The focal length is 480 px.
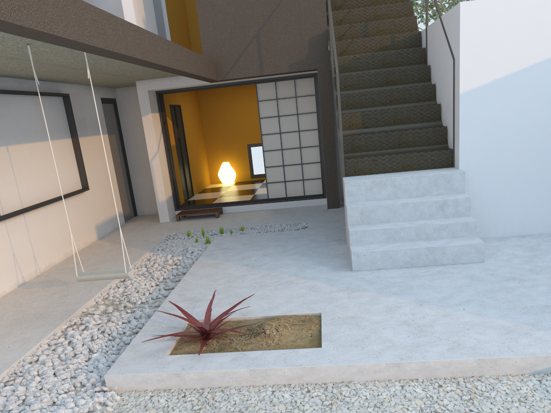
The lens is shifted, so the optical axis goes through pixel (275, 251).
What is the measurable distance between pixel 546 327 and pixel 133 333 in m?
2.94

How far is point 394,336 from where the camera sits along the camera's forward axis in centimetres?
306

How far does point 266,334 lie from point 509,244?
2.79 meters

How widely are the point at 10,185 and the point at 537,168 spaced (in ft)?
17.8

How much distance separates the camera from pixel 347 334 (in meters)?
3.14

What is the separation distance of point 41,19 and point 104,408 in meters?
2.17

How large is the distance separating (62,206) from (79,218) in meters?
0.42

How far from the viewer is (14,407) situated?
2.88 meters

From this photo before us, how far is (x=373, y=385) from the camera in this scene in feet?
9.01

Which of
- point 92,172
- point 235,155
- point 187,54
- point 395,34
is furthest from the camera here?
point 235,155

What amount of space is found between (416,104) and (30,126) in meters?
4.47

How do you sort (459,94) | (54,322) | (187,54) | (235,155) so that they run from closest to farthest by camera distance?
(54,322)
(459,94)
(187,54)
(235,155)

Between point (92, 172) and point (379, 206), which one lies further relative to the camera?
point (92, 172)

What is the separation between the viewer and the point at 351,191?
4723 millimetres

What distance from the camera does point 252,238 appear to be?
5.88m

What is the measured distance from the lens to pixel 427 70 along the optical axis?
558 centimetres

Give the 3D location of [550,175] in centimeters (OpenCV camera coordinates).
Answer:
(270, -75, 467)

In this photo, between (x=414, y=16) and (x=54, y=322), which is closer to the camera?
(x=54, y=322)

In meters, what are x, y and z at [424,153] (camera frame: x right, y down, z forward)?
(1.54, -1.01, 4.89)

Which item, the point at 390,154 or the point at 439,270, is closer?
the point at 439,270

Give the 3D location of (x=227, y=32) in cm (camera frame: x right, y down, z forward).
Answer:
(-66, -301, 654)

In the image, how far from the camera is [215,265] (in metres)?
4.93

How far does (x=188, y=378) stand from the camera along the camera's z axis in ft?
9.52
